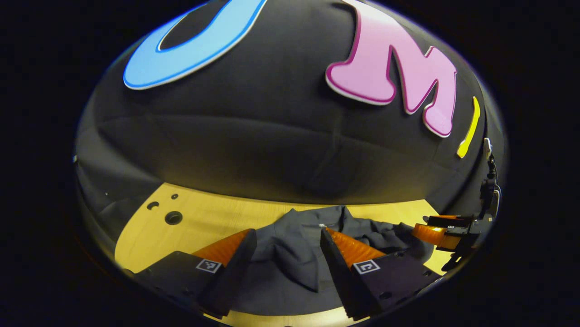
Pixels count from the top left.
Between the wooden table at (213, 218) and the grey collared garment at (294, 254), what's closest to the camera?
The grey collared garment
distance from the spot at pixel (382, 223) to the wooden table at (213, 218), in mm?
Approx. 462 mm
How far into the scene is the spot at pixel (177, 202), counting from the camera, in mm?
Approx. 311 mm
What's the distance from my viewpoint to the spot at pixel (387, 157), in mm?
Approx. 250 mm
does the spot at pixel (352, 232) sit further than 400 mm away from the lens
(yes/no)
No
